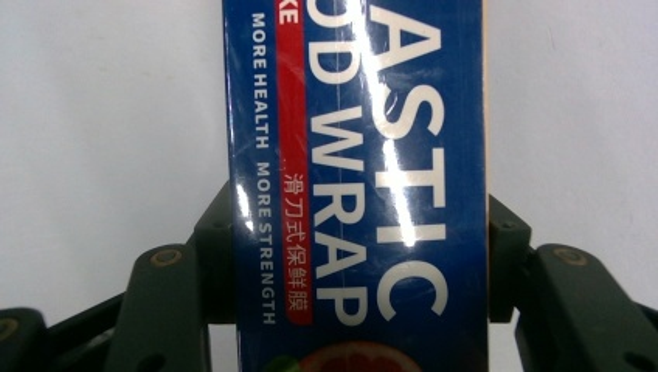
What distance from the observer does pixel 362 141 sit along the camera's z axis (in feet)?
0.237

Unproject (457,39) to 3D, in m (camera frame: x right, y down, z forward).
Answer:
(0.027, -0.031, 0.071)

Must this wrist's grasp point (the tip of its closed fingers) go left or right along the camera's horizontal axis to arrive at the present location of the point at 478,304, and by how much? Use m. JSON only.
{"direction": "right", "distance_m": 0.024}

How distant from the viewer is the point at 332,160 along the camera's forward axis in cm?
7.3

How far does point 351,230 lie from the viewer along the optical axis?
0.073 metres

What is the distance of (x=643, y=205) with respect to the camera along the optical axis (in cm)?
16.0

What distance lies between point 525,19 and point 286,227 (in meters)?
0.156

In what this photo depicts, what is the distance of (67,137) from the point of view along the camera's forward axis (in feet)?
0.486

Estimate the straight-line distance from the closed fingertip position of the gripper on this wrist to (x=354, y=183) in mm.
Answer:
40

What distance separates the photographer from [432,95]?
0.236ft

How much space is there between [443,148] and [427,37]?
0.93 inches

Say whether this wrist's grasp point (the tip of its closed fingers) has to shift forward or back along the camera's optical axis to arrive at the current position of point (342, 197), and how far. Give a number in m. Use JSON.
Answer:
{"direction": "back", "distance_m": 0.039}

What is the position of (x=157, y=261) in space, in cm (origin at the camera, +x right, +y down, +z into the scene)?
(-3.6, 1.6, 7.0)

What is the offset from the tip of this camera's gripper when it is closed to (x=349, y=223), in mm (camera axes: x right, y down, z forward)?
(-4, 2, -39)

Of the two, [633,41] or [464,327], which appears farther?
[633,41]

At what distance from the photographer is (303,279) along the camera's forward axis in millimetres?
73

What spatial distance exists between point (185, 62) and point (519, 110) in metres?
0.154

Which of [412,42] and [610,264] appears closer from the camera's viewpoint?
[412,42]

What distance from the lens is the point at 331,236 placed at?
0.073 meters

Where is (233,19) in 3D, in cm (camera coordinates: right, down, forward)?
(-2.0, -3.5, 7.1)

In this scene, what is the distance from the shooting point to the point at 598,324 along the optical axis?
0.053 m

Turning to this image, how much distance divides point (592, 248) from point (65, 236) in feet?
0.798

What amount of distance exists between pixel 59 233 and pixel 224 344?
0.291 ft

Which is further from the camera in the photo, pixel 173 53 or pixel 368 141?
pixel 173 53

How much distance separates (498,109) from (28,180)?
0.214 metres
